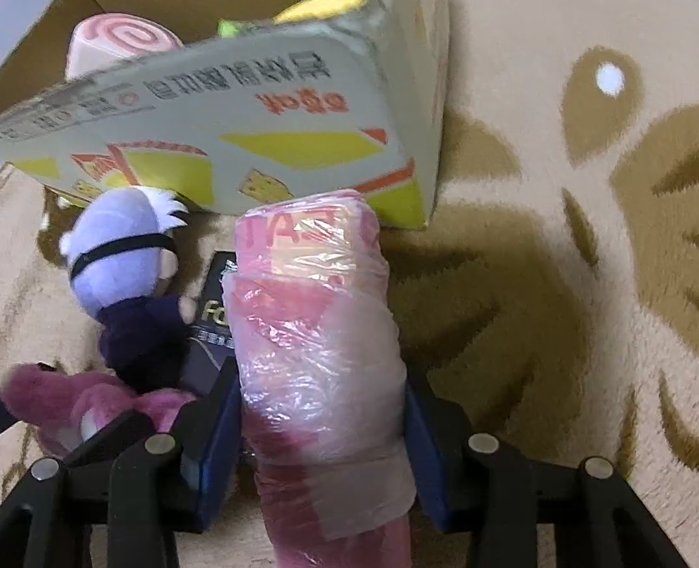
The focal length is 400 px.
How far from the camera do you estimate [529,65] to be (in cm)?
18.3

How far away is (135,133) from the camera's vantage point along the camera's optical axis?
126mm

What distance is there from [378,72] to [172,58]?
2.10 inches

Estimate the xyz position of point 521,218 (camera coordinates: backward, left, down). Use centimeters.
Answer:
(-15.7, -7.3, -2.7)

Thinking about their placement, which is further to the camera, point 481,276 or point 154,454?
point 481,276

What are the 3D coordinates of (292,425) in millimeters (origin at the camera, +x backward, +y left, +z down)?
(-103, 15, 38)

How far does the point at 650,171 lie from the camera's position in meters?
0.14

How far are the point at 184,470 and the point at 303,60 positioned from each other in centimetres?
9.5

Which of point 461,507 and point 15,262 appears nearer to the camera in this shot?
point 461,507

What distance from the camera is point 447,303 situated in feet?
0.51

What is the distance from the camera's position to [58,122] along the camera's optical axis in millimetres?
120

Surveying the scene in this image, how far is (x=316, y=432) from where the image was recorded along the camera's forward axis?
0.336ft

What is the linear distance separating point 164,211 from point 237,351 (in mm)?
94

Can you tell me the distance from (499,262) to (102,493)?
153 mm

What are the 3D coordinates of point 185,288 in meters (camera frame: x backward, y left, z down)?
(-0.190, 0.082, 0.003)

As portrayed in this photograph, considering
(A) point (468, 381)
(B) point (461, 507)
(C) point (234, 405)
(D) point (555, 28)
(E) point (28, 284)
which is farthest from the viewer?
(E) point (28, 284)

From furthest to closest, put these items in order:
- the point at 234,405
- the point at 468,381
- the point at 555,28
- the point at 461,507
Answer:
the point at 555,28 > the point at 468,381 > the point at 234,405 > the point at 461,507

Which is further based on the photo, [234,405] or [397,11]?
[234,405]

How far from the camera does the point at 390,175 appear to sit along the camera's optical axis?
0.13 metres

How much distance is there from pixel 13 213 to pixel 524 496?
1.359 ft

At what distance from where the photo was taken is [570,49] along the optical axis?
18.1cm

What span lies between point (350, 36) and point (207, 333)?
0.414 ft

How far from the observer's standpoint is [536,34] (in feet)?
0.62
